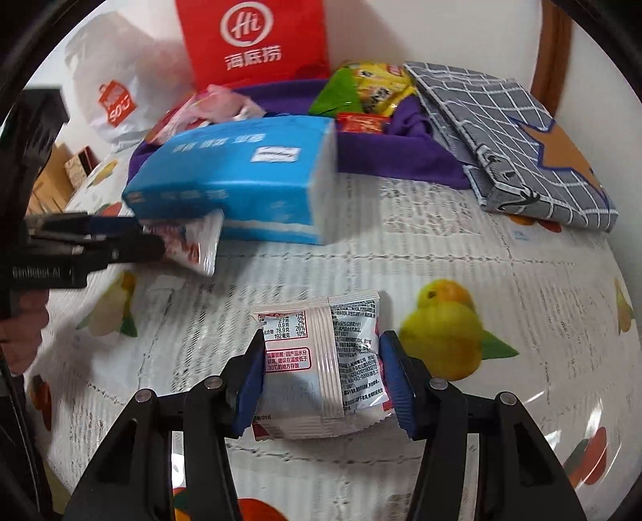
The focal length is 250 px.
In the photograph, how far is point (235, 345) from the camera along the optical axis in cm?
12.8

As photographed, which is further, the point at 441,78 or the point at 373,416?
the point at 441,78

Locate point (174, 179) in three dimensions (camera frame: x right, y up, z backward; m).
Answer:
(-0.097, 0.060, -0.128)

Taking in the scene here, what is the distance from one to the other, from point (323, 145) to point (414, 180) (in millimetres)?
101

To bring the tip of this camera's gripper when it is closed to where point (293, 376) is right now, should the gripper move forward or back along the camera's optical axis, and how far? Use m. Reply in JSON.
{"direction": "back", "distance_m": 0.035}

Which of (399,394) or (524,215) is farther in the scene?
(524,215)

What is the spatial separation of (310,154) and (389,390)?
0.405 ft

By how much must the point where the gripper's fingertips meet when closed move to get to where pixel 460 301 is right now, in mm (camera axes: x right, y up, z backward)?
(81, 19, -5)

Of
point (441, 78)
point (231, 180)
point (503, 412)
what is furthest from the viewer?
point (441, 78)

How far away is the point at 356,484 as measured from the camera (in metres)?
0.086

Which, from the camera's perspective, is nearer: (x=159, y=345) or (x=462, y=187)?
(x=159, y=345)

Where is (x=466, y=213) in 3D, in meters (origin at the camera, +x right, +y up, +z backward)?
(0.114, 0.048, -0.174)

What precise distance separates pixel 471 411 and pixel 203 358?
13.3 centimetres

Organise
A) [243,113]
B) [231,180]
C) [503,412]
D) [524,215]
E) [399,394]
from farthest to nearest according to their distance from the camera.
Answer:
[243,113] > [524,215] > [231,180] > [399,394] > [503,412]

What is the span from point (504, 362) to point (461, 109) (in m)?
0.240

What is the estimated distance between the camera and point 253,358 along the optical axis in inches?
3.53

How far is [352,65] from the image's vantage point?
0.298m

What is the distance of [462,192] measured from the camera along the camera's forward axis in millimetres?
188

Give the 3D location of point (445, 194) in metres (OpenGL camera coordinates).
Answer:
(0.102, 0.066, -0.186)

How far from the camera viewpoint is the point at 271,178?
4.66 inches

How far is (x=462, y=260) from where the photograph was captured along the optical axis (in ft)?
0.493

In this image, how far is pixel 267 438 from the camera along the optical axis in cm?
8.6

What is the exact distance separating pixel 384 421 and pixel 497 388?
0.221 feet

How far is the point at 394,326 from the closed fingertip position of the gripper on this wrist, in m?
0.037

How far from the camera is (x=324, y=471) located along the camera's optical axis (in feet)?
0.296

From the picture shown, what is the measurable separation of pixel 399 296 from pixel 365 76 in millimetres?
270

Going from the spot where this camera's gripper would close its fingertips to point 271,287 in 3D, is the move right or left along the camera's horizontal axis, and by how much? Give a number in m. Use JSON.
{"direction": "left", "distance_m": 0.034}
